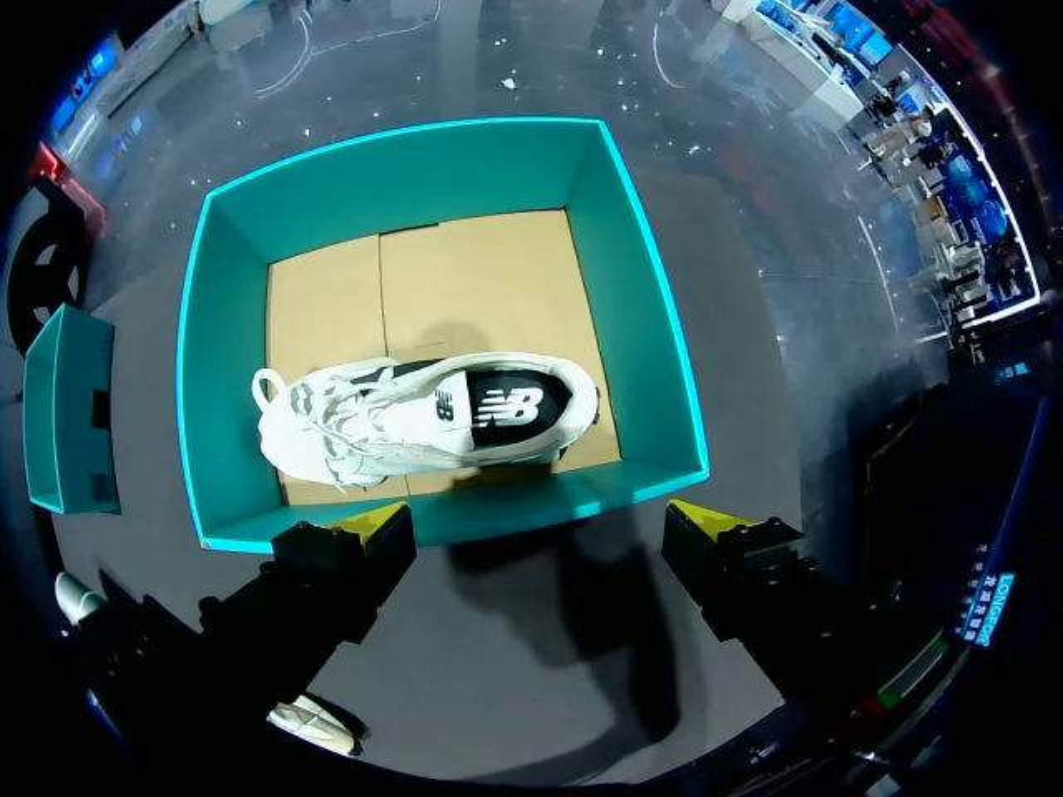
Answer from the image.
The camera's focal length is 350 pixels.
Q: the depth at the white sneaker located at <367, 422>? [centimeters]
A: The white sneaker located at <367, 422> sits about 23.0 centimeters away.
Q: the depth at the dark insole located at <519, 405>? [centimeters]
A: The dark insole located at <519, 405> sits about 28.0 centimeters away.
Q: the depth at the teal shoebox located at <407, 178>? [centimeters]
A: The teal shoebox located at <407, 178> sits about 26.4 centimeters away.
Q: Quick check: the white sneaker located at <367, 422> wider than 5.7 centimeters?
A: Yes
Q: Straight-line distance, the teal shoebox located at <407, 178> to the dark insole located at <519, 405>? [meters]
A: Somewhere around 0.228 meters.
